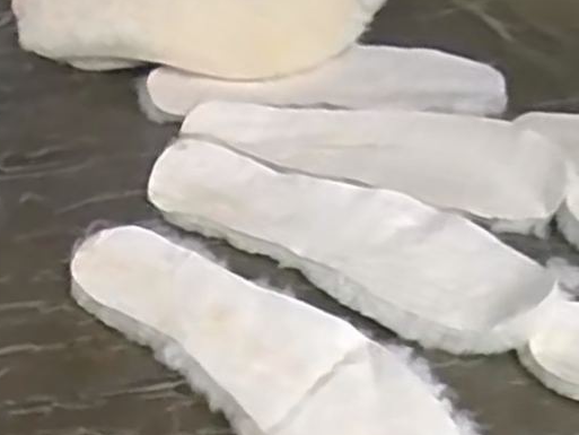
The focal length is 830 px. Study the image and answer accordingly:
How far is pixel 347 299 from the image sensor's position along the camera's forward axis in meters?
0.508

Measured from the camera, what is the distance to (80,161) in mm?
610

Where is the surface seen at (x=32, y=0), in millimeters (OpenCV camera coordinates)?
(-216, -181, 681)

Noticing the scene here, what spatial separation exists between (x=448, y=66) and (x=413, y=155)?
5.06 inches

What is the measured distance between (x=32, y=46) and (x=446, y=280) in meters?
0.397

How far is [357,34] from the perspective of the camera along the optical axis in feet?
2.231

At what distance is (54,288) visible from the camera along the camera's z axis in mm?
523

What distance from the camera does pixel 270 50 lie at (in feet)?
2.166

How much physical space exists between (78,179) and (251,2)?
7.82 inches

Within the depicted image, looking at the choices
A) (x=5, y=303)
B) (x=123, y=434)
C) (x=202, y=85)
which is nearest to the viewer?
(x=123, y=434)

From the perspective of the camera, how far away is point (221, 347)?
469mm

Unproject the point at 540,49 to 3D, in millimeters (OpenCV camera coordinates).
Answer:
(219, -149, 756)

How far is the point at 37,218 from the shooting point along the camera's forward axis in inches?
22.42

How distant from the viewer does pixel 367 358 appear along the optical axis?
1.541ft

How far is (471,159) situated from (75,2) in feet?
1.080

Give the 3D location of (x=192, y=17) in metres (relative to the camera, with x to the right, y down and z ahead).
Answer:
(-0.077, -0.155, 0.643)

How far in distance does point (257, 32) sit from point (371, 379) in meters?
0.316

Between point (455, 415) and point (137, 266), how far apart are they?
0.685 ft

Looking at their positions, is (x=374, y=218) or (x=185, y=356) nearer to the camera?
(x=185, y=356)

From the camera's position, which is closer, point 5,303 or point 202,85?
point 5,303

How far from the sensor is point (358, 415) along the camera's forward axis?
44.6cm

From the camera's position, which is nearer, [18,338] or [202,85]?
[18,338]

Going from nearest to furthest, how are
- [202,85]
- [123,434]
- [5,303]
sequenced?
[123,434]
[5,303]
[202,85]
